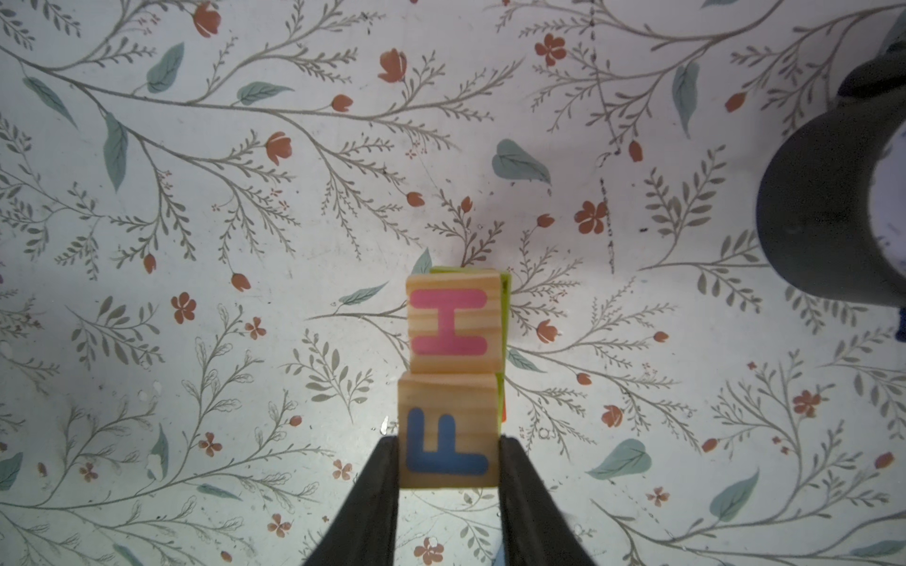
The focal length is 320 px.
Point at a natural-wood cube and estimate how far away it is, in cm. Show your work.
Pixel: (448, 403)
Endpoints: (398, 430), (497, 430)
Size in pixels = 497 - 398 = 99 px
Actual size ≈ 2.8 cm
Distance from the camera = focal length * actual size / size in pixels = 320 * 2.8 / 99 = 9.1 cm
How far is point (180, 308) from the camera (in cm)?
18.7
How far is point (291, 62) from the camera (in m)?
0.170
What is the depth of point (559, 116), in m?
0.162
